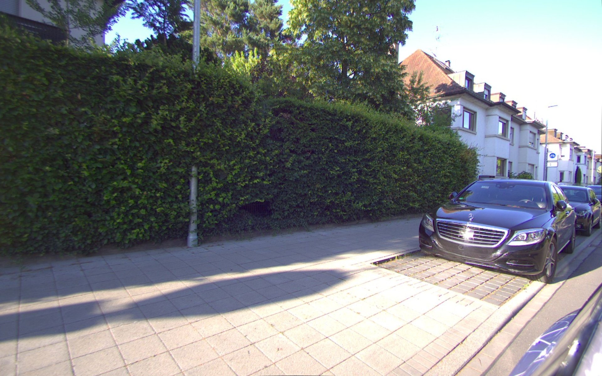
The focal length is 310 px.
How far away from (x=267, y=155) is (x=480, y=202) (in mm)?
4133

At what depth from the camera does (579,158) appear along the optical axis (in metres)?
52.0

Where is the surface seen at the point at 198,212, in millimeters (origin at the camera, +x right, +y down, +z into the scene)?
(-1776, 485, 5578)

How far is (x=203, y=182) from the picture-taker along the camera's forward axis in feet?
18.5

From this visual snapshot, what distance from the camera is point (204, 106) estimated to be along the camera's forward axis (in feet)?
17.9

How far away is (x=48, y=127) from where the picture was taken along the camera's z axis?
4.04 meters

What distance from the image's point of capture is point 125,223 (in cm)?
485

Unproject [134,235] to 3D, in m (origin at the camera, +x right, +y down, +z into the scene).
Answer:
(-2.53, 0.76, 4.84)

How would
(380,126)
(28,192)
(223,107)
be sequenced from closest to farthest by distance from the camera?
(28,192)
(223,107)
(380,126)

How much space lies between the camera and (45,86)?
4.03 meters

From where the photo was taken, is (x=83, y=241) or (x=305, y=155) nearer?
(x=83, y=241)

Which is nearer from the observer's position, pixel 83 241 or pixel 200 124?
pixel 83 241

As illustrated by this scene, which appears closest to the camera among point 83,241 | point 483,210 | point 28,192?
point 28,192

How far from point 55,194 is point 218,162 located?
2.42 metres

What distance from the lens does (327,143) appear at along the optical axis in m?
7.42

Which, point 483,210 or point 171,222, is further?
point 171,222

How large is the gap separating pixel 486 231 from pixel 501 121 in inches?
1029

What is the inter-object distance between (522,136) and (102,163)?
115 ft

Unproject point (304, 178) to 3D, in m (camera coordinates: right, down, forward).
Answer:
(0.18, -0.13, 7.13)

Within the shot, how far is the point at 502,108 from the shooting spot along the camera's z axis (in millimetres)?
23454

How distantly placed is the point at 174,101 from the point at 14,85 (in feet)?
6.38

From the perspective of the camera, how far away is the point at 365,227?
8.06 metres

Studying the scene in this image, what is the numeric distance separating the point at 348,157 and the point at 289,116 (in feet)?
6.61
